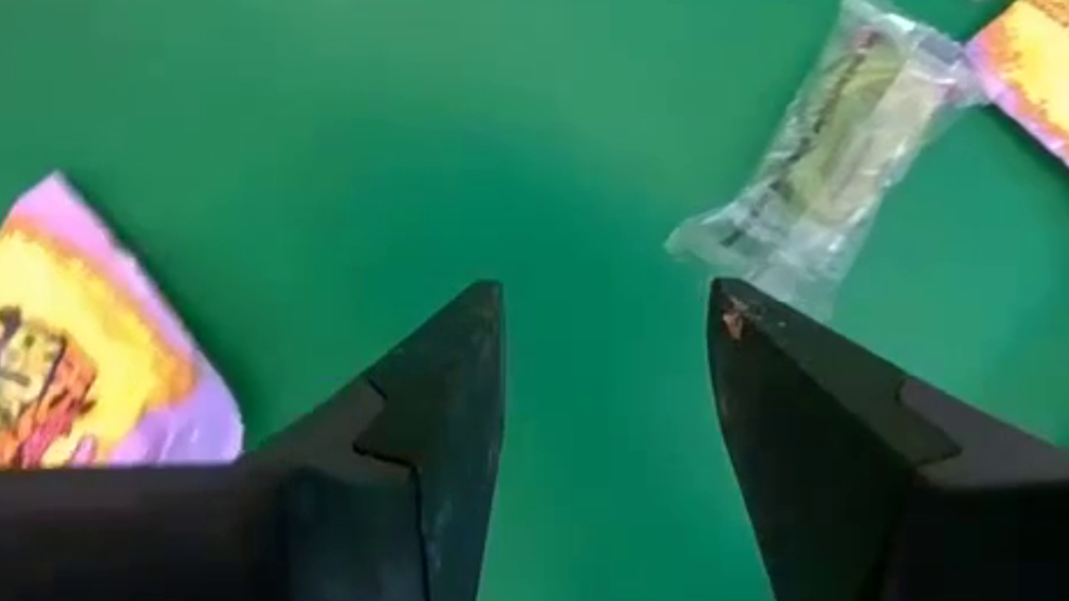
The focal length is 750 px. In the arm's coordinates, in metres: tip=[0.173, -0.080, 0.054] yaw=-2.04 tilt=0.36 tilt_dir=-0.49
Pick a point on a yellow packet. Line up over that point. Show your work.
Yellow packet: at (56, 335)
Spot straight below the gripper: (575, 278)
Offset right in the image ≈ -0.109 m
Offset up in the image ≈ -0.010 m
Image right, in the arm's axes = (cos(yaw), sin(yaw)) = (cos(-2.04), sin(-2.04)) = (-0.452, -0.892)
Image up, in the arm's axes = (-sin(yaw), cos(yaw)) = (0.892, -0.452)
Move = offset right × image right + offset up × image up = -0.109 × (-0.452, -0.892) + (-0.010) × (0.892, -0.452) = (0.040, 0.102) m
Goal = tip + move = (0.173, -0.080) + (0.040, 0.102) = (0.213, 0.022) m
Length of the move = √(0.040² + 0.102²) = 0.110 m
Lined up before moving (within 0.02 m)? 0.110 ≥ 0.02, so no
